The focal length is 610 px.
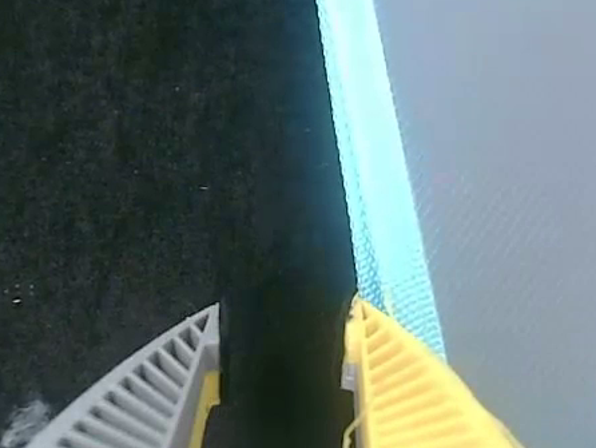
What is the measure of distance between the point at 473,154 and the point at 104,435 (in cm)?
10.4

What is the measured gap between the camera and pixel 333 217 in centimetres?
14.4

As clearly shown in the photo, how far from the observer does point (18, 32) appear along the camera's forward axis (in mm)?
149

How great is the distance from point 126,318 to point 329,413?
2.02 inches

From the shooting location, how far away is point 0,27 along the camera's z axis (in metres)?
0.150

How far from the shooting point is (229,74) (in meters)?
0.148

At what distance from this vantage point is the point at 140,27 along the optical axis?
15.0cm

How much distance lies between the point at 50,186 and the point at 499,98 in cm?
11.0

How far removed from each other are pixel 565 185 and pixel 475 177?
0.023 metres

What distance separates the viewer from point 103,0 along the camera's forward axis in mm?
151

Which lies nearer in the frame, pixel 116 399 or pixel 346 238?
pixel 116 399

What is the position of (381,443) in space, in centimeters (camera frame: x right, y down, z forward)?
(1.2, 3.3, 9.0)

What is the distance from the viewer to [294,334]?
0.140 meters

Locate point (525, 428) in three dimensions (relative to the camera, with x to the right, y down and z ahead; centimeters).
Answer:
(5.2, 4.6, 13.8)

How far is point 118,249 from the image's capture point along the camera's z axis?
142 millimetres

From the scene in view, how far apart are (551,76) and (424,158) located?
0.038 meters

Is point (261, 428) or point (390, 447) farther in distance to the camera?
point (261, 428)

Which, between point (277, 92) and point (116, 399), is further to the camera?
point (277, 92)

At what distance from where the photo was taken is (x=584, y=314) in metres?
0.144

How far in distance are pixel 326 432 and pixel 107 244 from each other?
0.067 m

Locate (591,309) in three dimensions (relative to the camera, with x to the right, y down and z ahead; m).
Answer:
(0.069, 0.020, 0.144)
